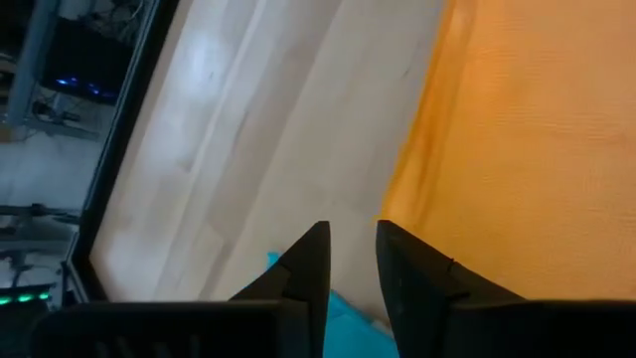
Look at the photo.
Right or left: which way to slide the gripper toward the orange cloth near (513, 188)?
right
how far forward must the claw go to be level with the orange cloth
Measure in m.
0.045 m
